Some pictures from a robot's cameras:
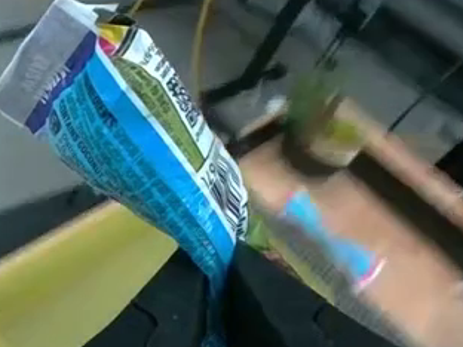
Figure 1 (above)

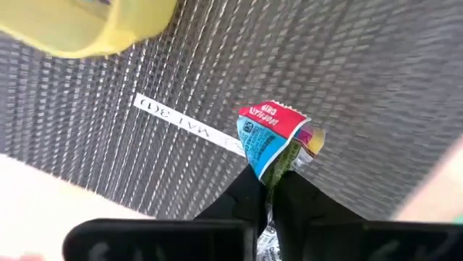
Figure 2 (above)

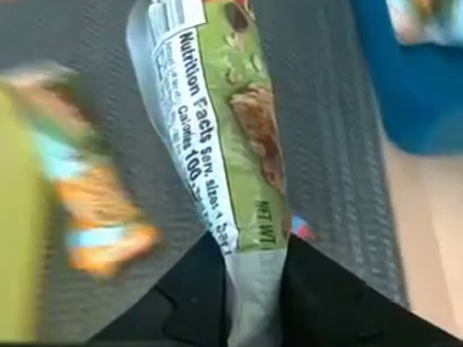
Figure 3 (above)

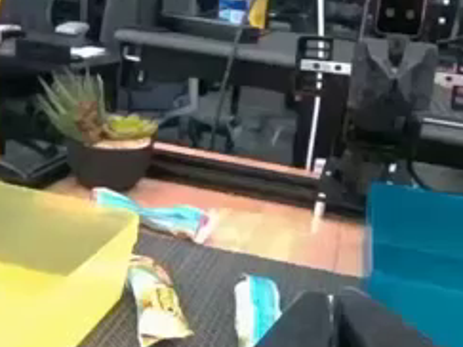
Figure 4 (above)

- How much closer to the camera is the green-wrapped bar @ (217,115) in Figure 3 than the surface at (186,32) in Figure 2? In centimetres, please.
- 3.0 cm
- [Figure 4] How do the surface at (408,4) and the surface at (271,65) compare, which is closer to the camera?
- The surface at (408,4)
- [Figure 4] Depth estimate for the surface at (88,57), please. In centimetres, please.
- 216.6 cm
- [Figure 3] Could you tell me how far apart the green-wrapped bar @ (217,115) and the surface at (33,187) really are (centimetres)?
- 17.0 cm
